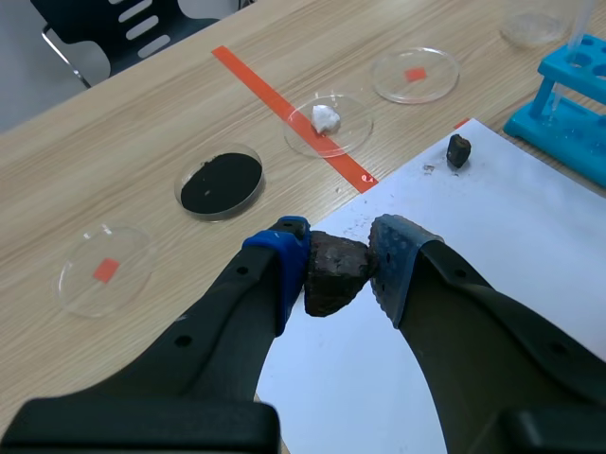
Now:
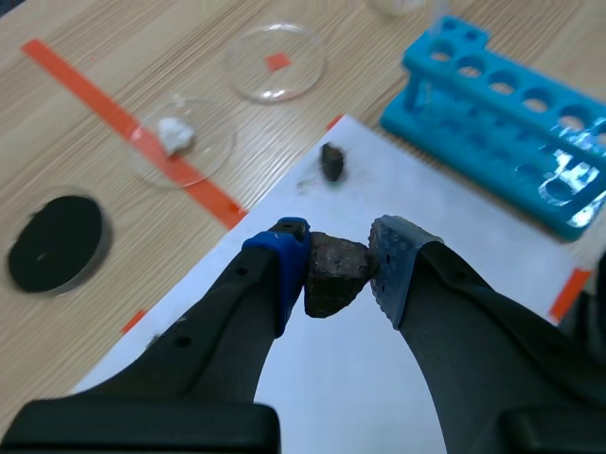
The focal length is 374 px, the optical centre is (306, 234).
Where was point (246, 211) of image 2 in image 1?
[377, 181]
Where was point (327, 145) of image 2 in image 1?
[457, 135]
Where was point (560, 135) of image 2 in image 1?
out of view
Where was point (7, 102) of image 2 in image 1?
[196, 86]
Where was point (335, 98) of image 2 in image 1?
[465, 106]
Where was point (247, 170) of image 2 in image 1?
[381, 151]
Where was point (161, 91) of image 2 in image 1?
[315, 88]
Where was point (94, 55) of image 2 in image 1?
[265, 59]
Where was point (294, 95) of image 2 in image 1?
[427, 100]
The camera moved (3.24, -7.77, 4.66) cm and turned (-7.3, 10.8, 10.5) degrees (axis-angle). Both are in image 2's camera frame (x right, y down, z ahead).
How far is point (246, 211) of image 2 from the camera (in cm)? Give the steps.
In image 1: (377, 181)
Lens distortion: small
Corrected for the turn = (377, 181) rotated by (7.3, -10.8, -10.5) degrees = (292, 127)
Disparity in y = 127 − 211 = -84 px
Pixels from centre = 127 − 234 = -107 px
Depth = (focal length × move down − pixels from centre × move ahead) / disparity = (374 × (-7.77) − (-107) × 4.66) / (-84) = (-2905.98 − (-498.62)) / (-84) = -2407.36 / (-84) = 28.7 cm
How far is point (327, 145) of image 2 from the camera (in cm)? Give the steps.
In image 1: (457, 135)
Lens distortion: small
Corrected for the turn = (457, 135) rotated by (7.3, -10.8, -10.5) degrees = (361, 69)
Disparity in y = 69 − 145 = -76 px
Pixels from centre = 69 − 234 = -165 px
Depth = (focal length × move down − pixels from centre × move ahead) / disparity = (374 × (-7.77) − (-165) × 4.66) / (-76) = (-2905.98 − (-768.9)) / (-76) = -2137.08 / (-76) = 28.1 cm
